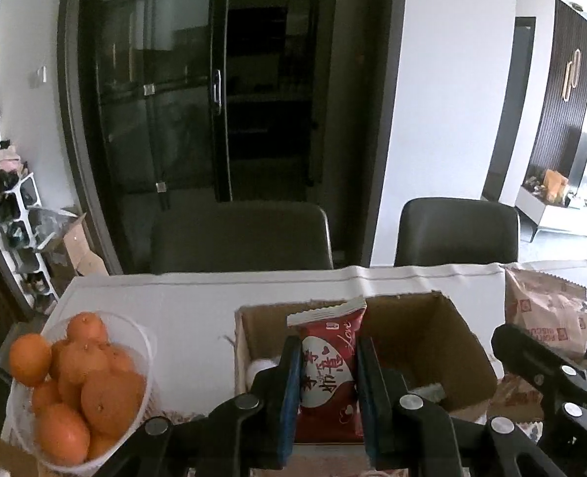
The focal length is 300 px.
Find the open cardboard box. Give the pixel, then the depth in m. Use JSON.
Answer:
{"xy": [460, 353], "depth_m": 0.272}

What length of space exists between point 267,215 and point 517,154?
2839 mm

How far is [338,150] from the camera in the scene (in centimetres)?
151.3

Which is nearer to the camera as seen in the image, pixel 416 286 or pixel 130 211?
pixel 416 286

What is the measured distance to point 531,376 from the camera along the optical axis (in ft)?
0.27

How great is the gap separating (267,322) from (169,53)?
1.34 m

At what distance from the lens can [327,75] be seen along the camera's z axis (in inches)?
51.44

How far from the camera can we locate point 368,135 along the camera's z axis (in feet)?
4.54

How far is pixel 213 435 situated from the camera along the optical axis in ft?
0.20

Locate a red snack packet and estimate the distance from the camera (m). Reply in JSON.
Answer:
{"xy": [328, 368], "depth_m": 0.101}

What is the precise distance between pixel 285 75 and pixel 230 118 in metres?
0.33

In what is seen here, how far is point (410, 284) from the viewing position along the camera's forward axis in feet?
1.82

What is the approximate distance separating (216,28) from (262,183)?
83.9cm

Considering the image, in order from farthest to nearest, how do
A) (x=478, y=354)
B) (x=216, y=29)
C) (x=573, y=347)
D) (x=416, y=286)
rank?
1. (x=216, y=29)
2. (x=416, y=286)
3. (x=478, y=354)
4. (x=573, y=347)

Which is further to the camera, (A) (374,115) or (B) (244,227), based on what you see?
(A) (374,115)

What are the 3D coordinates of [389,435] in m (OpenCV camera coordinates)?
(0.023, 0.050, 0.062)

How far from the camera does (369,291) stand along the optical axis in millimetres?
539

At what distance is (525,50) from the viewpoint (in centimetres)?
181.6

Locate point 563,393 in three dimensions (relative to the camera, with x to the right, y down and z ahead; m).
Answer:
(0.091, 0.051, 0.061)
